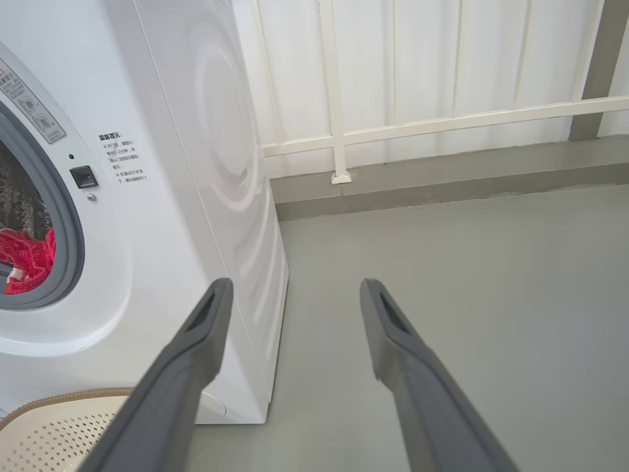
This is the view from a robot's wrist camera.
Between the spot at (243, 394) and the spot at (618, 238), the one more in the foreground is the spot at (243, 394).
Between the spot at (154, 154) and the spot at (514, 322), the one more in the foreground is the spot at (154, 154).
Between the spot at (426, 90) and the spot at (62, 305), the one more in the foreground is the spot at (62, 305).
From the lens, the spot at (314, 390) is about 0.565 metres away.
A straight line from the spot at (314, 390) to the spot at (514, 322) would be 0.392 metres long.
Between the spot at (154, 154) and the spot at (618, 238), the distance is 0.971 metres.
